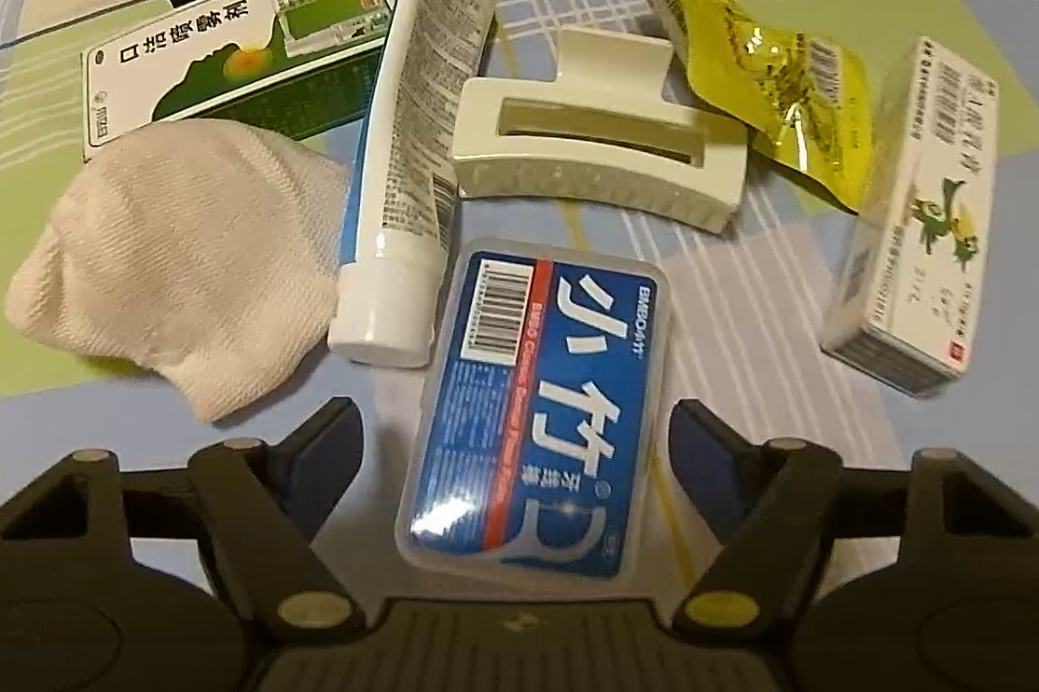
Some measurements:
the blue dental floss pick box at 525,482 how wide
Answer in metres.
0.053 metres or so.
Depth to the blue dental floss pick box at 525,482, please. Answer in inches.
It's about 5.9 inches away.
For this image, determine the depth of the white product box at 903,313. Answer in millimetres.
I'd say 174 millimetres.
